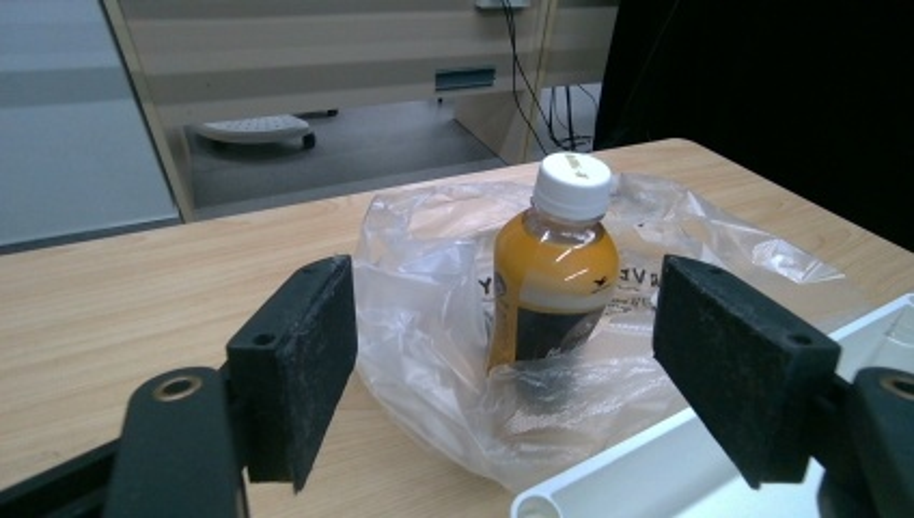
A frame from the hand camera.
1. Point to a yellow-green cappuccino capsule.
no yellow-green cappuccino capsule in view
